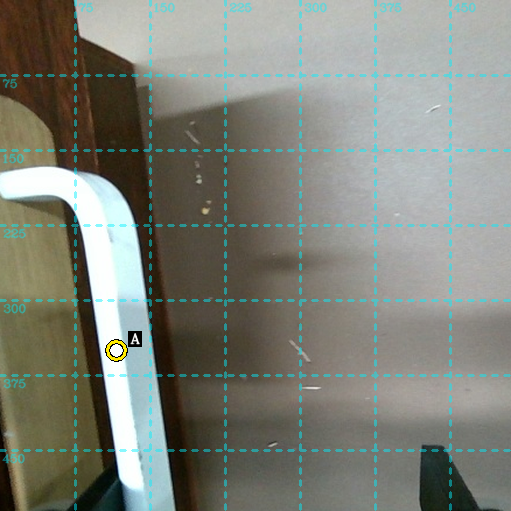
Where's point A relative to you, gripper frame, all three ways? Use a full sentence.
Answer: The displacement from the fingertips to point A in the end-effector frame is 0.044 m to the left, 0.048 m up and 0.039 m back.
